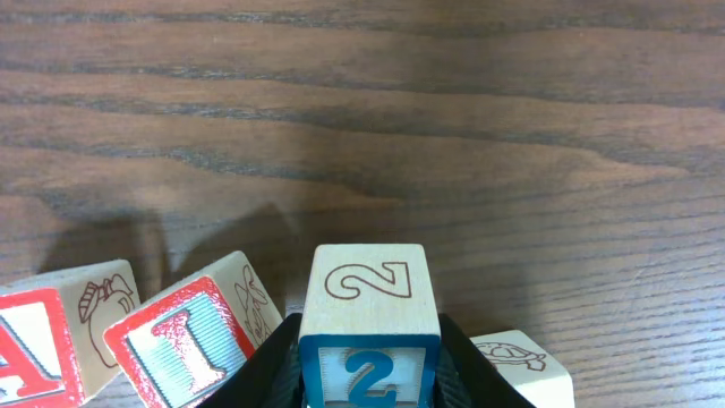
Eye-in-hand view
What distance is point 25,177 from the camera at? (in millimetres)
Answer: 111
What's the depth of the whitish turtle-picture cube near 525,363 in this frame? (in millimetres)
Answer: 103
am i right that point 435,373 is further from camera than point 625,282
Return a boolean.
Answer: False
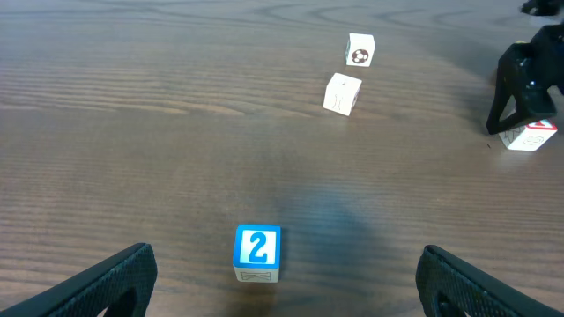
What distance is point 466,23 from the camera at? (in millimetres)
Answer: 466
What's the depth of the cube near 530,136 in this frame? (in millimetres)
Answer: 275
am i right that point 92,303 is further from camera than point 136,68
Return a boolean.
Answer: False
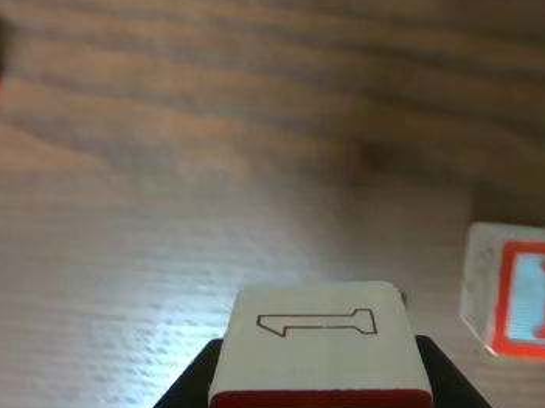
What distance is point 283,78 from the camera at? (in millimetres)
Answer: 154
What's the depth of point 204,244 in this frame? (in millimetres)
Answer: 161
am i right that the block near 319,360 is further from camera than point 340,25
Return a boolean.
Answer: False
